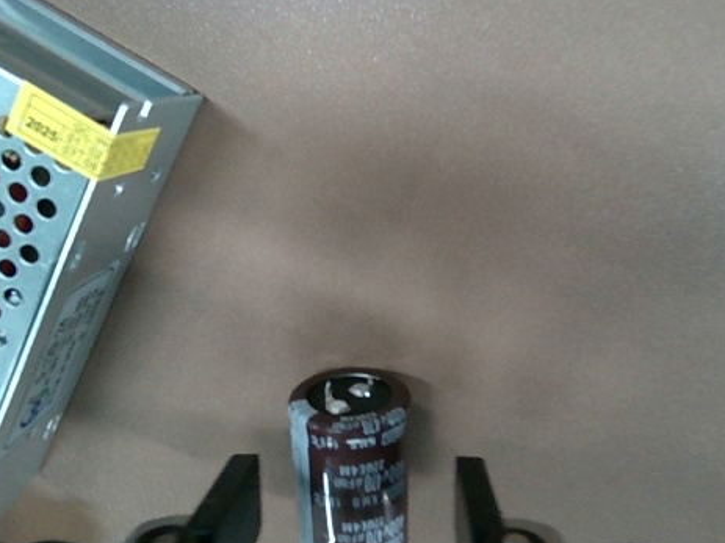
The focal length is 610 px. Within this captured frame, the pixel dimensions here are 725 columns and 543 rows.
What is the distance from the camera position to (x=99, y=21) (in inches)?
5.68

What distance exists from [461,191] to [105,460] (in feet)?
0.431

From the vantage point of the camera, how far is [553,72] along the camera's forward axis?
0.445 feet

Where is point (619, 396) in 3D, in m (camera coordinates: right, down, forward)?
(0.068, 0.033, 0.157)

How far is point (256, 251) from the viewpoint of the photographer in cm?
15.7

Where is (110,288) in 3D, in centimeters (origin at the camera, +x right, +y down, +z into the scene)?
(-6.4, 0.4, 15.7)

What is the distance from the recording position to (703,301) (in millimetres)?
147

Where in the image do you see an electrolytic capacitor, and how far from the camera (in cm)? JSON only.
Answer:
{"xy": [353, 474], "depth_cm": 14.2}

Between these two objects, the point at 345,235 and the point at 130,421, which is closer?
the point at 345,235

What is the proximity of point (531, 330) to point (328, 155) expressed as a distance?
0.068 m

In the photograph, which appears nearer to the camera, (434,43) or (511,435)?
(434,43)

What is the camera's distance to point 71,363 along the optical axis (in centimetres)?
16.0

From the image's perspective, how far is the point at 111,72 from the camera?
13.4 centimetres

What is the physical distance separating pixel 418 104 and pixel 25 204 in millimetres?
85

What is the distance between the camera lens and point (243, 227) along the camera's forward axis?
0.511 ft

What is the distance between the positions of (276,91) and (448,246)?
0.056 metres

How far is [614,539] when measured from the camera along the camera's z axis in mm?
171

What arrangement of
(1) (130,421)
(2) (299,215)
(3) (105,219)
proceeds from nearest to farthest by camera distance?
(3) (105,219) → (2) (299,215) → (1) (130,421)
